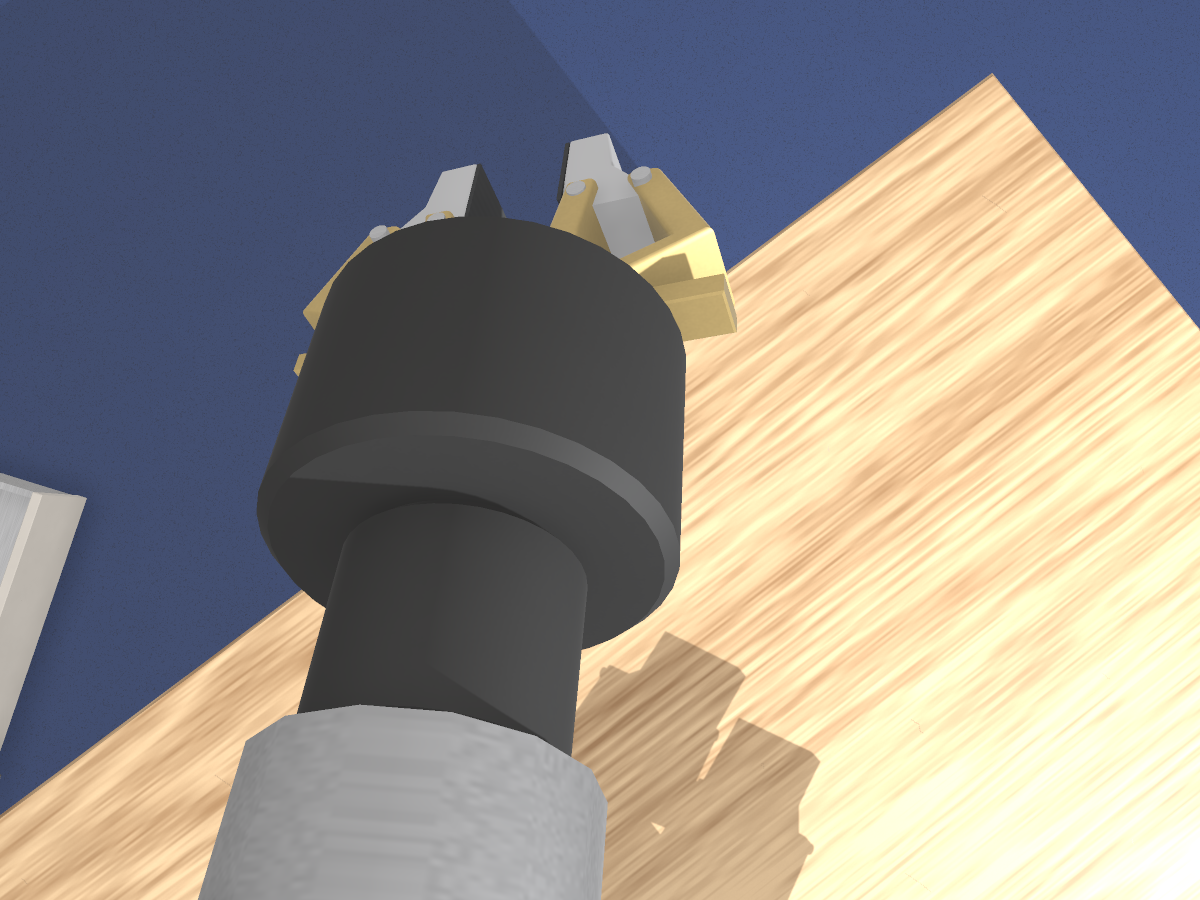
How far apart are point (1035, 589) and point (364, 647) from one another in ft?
1.793

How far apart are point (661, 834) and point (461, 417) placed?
1.642 ft

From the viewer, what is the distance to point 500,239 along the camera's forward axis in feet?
0.630

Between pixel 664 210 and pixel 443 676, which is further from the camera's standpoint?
pixel 664 210

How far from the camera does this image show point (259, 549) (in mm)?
1342

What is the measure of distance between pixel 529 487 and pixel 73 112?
1459mm

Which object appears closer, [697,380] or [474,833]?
[474,833]

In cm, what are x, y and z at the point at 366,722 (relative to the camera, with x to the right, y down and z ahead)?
(-3.2, 3.7, 14.4)

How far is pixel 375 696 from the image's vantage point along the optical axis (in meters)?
0.153

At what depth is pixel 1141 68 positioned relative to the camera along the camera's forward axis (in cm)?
139.4

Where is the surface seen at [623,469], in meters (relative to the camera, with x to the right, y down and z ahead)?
(0.004, 0.003, 0.173)

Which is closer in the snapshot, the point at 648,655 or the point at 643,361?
the point at 643,361

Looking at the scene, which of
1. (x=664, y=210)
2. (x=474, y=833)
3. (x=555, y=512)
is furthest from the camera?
(x=664, y=210)

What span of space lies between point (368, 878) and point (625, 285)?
0.113 meters

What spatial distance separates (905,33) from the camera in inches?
55.01

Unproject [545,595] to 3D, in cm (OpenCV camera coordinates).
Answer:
(-0.9, 2.4, 17.2)

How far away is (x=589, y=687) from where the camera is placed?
2.018 ft

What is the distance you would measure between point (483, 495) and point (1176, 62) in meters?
1.534

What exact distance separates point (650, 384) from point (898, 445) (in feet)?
1.530

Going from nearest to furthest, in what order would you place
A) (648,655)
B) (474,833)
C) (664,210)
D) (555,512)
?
(474,833) → (555,512) → (664,210) → (648,655)

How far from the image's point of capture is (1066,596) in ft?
2.033

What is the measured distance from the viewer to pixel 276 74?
1.391 meters

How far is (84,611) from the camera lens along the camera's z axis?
52.59 inches
